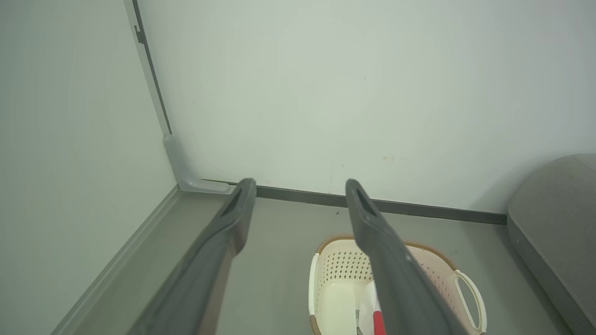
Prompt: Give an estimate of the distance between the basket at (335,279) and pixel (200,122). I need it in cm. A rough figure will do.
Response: approx 57 cm

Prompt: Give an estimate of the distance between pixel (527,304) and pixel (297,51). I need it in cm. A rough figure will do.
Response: approx 84 cm

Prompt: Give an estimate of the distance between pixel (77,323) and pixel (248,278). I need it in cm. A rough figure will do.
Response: approx 36 cm

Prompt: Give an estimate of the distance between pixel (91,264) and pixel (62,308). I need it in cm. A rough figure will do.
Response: approx 9 cm

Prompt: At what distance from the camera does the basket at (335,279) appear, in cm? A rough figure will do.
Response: 55 cm.

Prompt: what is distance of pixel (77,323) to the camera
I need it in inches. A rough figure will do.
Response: 17 in from the camera.

